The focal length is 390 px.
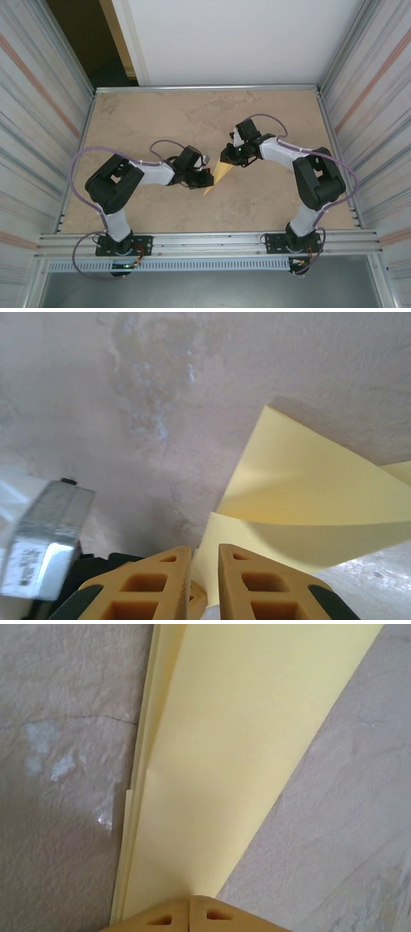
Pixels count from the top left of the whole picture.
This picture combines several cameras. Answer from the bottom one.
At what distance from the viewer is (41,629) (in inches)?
2.31

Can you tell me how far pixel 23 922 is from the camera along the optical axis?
0.218 feet

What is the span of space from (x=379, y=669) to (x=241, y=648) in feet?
0.265

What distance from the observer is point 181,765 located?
82mm

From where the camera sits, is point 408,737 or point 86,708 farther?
point 408,737

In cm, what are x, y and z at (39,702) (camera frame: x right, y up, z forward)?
(-2.7, 1.2, 6.1)

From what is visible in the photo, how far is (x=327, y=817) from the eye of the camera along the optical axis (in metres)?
0.139

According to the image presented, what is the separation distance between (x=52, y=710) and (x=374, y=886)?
174 mm

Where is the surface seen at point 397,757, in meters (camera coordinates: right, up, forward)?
(0.084, 0.009, 0.174)

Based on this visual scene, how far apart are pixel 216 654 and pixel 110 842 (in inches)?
1.78

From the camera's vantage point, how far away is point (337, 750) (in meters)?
0.135

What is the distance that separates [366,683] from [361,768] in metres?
0.032

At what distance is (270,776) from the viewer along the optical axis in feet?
0.352

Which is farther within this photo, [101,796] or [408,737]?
[408,737]

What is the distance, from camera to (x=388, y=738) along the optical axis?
16.3 cm

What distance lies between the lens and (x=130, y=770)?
76 millimetres

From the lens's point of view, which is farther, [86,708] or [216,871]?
[216,871]
